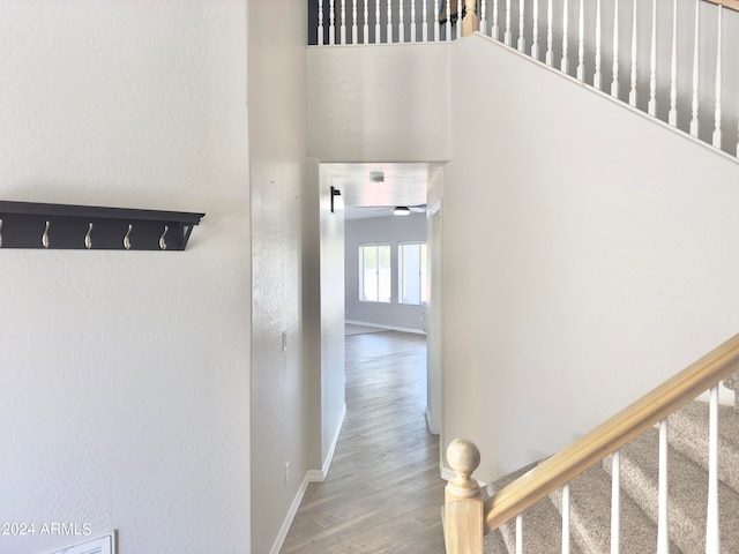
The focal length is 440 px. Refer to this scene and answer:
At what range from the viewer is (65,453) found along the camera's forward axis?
62.6 inches

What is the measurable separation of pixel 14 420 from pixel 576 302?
2.71 m

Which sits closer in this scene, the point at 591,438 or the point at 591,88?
the point at 591,438

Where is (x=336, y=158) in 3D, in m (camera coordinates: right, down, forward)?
(-0.24, -0.87, 3.23)

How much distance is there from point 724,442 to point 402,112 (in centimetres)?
262

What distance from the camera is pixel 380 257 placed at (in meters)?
11.0

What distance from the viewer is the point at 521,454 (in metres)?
2.87

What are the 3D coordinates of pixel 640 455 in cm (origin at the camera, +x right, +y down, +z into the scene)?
(122, 80, 198)

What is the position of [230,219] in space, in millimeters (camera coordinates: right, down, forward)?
(-611, -251, 1929)

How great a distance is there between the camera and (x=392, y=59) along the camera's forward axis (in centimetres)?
318

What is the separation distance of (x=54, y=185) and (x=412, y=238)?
346 inches

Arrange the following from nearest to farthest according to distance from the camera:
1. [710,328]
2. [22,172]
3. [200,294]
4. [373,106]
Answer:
1. [22,172]
2. [200,294]
3. [710,328]
4. [373,106]

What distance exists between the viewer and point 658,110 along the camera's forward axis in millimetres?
2646

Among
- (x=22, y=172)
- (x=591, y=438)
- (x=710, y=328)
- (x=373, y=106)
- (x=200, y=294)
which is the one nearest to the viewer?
(x=591, y=438)

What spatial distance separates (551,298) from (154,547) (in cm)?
240

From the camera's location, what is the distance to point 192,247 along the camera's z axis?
72.6 inches

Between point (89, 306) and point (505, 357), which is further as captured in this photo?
point (505, 357)

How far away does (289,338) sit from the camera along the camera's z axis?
270 centimetres

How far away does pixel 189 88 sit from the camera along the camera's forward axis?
1.84m

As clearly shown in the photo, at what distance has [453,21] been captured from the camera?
11.9 feet

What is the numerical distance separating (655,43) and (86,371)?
10.7ft

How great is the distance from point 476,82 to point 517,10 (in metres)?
0.73

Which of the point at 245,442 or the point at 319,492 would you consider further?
the point at 319,492
